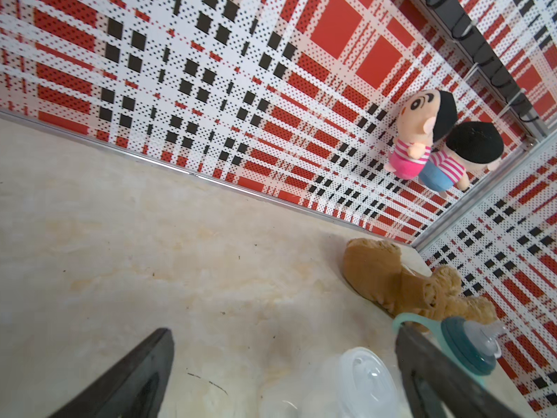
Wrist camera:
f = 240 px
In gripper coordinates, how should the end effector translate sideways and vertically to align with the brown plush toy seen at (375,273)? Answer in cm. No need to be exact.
18 cm to the right / 22 cm down.
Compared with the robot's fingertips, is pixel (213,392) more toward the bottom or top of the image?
Bottom.
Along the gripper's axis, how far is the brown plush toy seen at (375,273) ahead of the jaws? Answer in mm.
284 mm.
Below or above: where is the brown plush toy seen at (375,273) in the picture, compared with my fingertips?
Above.
